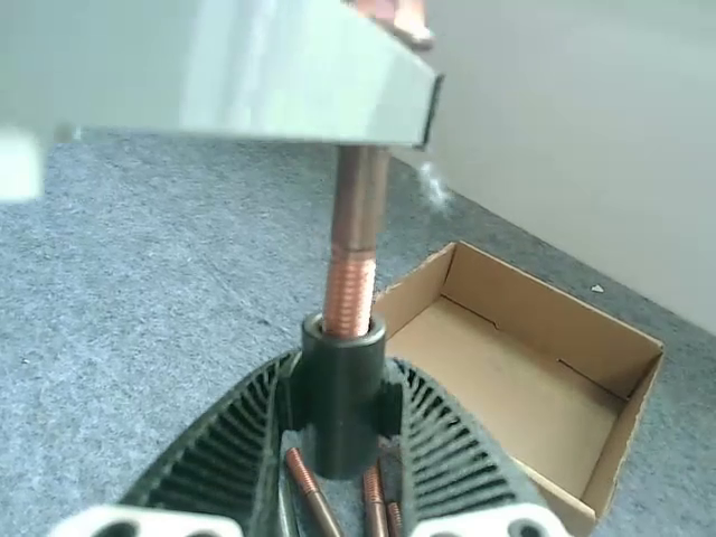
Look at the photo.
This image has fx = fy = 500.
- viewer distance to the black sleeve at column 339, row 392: 0.108 m.
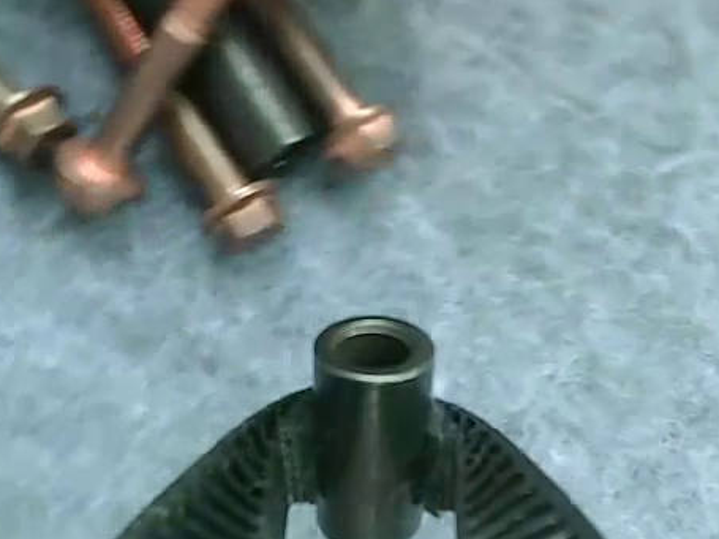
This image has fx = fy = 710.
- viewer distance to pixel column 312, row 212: 0.170 m.
